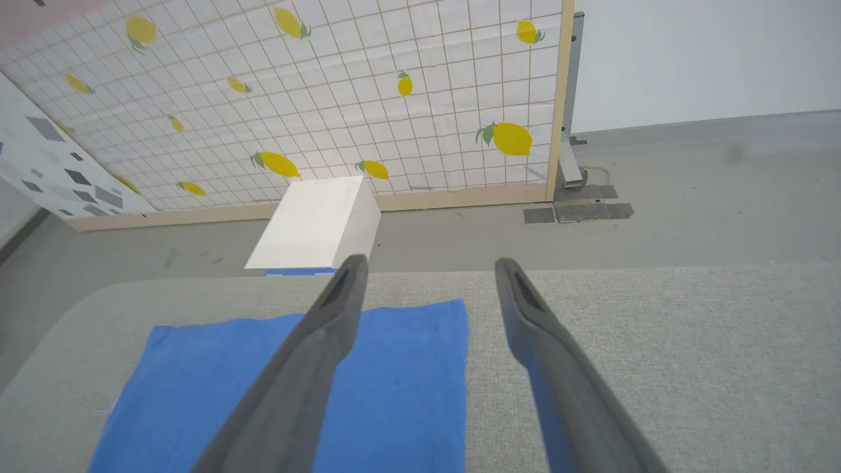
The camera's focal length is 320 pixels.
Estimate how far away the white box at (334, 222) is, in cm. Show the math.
Physical size: about 27.8 cm
Opposite edges: (267, 224), (379, 221)
Apparent size = sqrt((379 - 267)^2 + (224 - 221)^2) = 112 px
Depth = focal length * physical size / apparent size = 320 * 27.8 / 112 = 79.4 cm
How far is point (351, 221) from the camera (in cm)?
75.1
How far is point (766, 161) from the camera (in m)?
0.696
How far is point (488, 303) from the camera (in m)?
0.297
